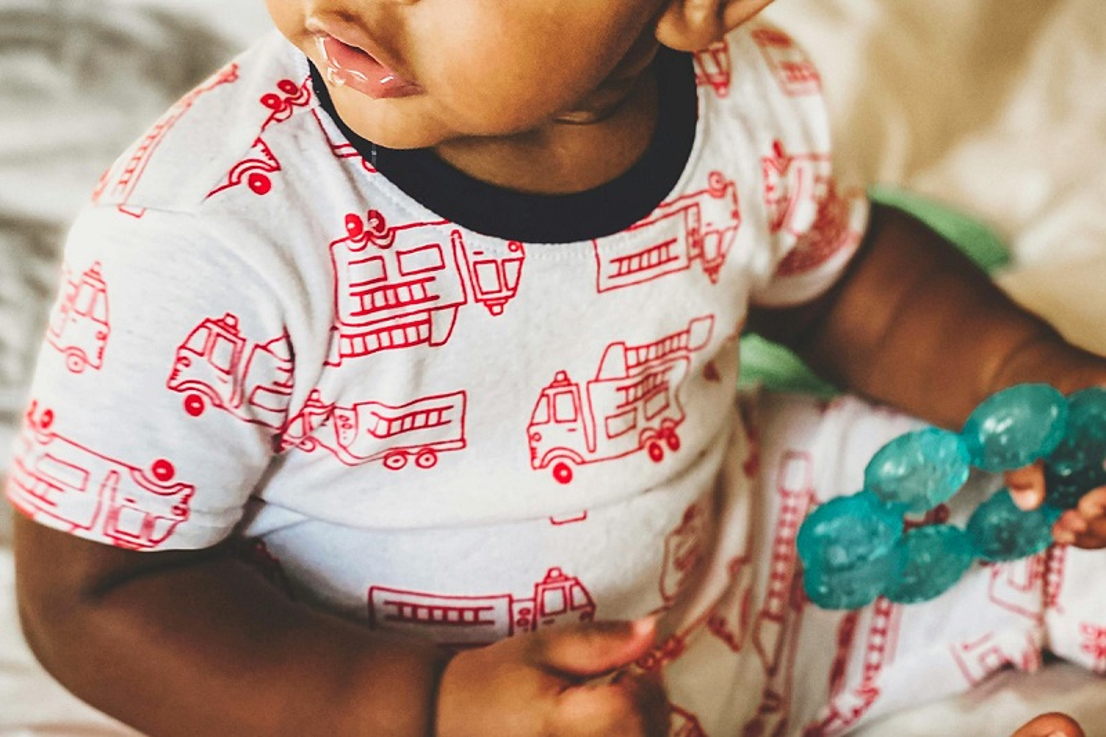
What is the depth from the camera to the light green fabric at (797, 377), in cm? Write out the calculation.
Edge pixels: (738, 386), (969, 213)
True span across the view: about 21.6 cm
Apparent span = sqrt((969 - 738)^2 + (386 - 213)^2) = 289 px
Focal length: about 1200 px
Distance = focal length * true span / apparent span = 1200 * 21.6 / 289 = 89.7 cm
